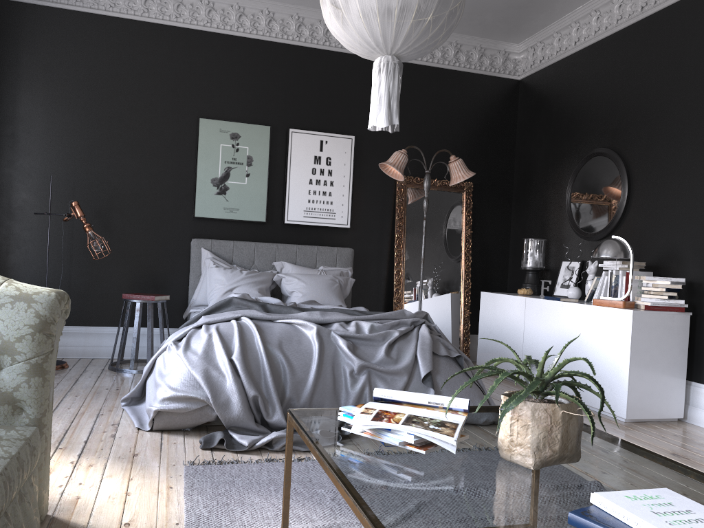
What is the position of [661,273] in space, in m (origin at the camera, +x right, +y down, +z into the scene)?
(2.67, -0.02, 5.26)

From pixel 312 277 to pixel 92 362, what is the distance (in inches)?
92.3

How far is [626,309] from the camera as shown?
15.9 feet

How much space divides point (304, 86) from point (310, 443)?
5.61 meters

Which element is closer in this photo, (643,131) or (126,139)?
(643,131)

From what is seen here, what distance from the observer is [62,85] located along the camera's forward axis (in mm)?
6145

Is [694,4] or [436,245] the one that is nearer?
[694,4]

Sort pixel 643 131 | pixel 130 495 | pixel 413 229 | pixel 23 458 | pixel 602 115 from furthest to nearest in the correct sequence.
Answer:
pixel 413 229, pixel 602 115, pixel 643 131, pixel 130 495, pixel 23 458

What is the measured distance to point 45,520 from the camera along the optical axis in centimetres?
251

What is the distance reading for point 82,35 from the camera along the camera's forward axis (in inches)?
243

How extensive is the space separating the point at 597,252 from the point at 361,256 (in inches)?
111

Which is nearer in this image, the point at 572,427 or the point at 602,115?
the point at 572,427

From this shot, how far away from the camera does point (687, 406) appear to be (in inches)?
193

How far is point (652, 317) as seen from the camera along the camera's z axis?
4719 millimetres

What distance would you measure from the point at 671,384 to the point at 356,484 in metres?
4.11

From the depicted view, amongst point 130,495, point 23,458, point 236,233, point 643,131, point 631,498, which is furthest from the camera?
point 236,233

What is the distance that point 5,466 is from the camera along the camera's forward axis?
1948 millimetres

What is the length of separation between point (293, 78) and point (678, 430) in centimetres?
509

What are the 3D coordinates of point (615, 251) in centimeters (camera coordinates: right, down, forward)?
(213, -20, 493)

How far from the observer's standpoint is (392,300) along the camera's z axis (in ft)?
23.7

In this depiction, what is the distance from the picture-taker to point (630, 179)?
5674 mm

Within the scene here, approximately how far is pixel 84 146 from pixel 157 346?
7.18ft

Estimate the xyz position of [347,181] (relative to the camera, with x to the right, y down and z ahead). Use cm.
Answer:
(-5, -108, 697)
